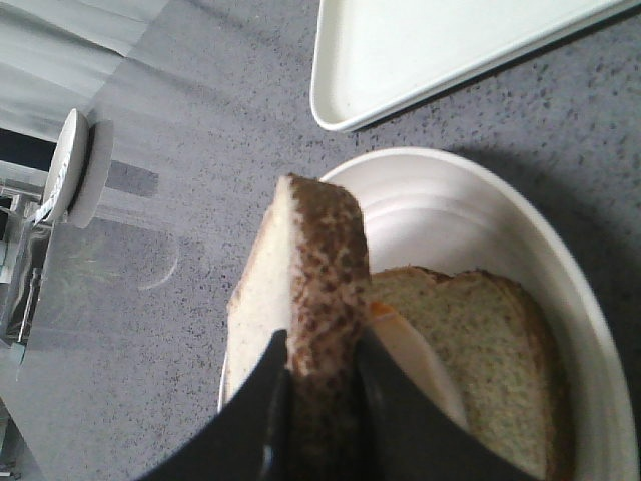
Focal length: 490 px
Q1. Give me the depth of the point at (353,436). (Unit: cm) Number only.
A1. 8.9

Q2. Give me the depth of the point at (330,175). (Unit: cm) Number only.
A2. 21.3

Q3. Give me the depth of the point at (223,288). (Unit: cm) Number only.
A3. 32.1

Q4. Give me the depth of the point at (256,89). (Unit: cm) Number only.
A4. 36.0

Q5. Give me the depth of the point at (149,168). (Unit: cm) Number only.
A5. 52.6

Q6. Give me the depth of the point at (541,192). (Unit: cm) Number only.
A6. 16.3

